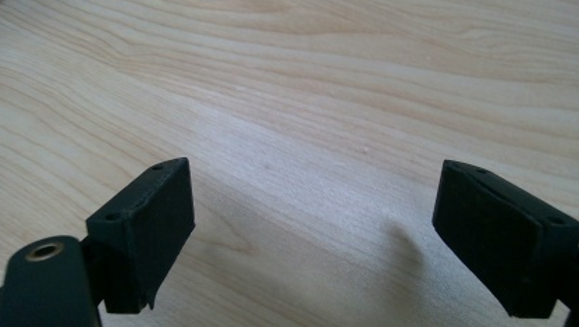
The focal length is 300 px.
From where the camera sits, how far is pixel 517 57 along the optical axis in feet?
0.522

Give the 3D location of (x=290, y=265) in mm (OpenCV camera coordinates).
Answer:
(0, 36, 107)

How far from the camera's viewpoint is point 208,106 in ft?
0.456

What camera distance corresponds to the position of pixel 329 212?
0.116m

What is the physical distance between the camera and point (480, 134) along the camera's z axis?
0.135 metres

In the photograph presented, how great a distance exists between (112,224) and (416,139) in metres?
0.119

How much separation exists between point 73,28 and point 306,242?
17.1 cm

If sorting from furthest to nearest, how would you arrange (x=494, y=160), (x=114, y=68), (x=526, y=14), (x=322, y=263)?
(x=526, y=14) > (x=114, y=68) > (x=494, y=160) > (x=322, y=263)

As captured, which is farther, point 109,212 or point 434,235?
point 434,235

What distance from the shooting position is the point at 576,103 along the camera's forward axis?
14.5cm

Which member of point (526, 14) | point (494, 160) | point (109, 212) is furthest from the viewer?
point (526, 14)

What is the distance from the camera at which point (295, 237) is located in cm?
11.1

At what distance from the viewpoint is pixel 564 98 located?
0.480 ft

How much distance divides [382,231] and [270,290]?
0.046 meters

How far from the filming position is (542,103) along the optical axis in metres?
0.144

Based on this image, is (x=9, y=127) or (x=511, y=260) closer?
(x=511, y=260)

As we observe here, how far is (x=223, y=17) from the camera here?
0.557ft

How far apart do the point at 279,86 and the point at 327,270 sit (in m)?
0.086

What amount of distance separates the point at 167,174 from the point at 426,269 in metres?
0.092

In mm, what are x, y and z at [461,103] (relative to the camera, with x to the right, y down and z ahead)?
(81, -28, 143)

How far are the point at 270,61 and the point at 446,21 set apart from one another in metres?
0.104

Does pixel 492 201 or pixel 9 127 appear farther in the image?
pixel 9 127

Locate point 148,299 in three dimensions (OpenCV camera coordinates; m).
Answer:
(-0.032, 0.031, 0.068)
